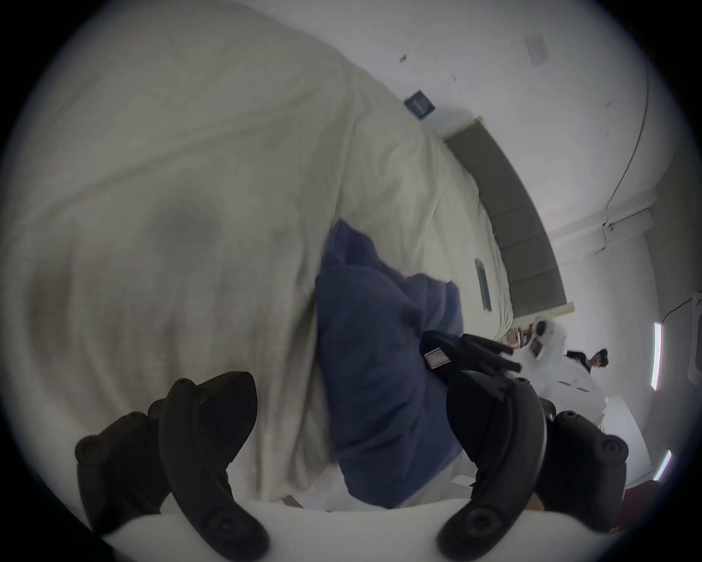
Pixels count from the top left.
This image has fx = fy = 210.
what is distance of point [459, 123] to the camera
about 94.9 centimetres
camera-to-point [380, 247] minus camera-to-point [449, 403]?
about 12.7 centimetres
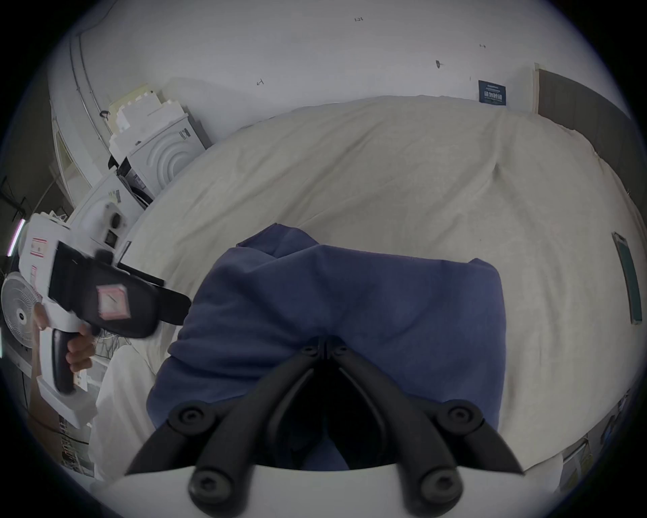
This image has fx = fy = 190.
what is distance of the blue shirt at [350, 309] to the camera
about 11.5 centimetres
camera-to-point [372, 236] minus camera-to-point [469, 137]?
about -6.1 centimetres
